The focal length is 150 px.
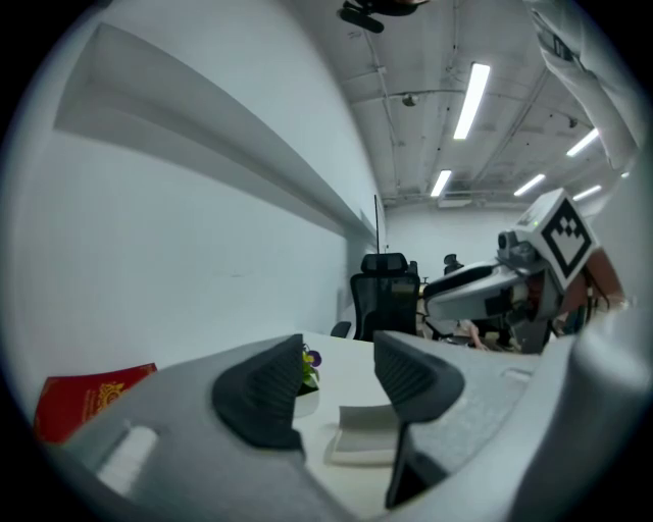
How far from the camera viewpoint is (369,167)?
2077mm

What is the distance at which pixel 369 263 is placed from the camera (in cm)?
109.8

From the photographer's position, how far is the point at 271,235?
569mm

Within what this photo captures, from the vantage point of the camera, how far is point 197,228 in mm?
320

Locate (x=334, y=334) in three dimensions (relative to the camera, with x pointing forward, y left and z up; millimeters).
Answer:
(724, -15, -375)

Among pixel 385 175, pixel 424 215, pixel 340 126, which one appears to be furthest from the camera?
pixel 424 215

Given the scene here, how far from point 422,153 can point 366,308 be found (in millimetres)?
2886

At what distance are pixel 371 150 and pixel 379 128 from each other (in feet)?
1.45

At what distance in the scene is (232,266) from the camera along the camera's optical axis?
0.42 metres

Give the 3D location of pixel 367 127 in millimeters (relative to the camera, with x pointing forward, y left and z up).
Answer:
(1691, -502, 1812)

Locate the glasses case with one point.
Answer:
(373, 432)

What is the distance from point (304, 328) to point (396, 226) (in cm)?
403.9

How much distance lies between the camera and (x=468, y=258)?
328.7cm

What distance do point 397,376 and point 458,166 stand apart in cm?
401.8

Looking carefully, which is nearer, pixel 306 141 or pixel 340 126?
pixel 306 141

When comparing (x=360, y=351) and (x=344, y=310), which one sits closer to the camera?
(x=360, y=351)

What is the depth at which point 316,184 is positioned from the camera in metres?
0.68

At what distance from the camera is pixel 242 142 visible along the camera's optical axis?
0.38 meters
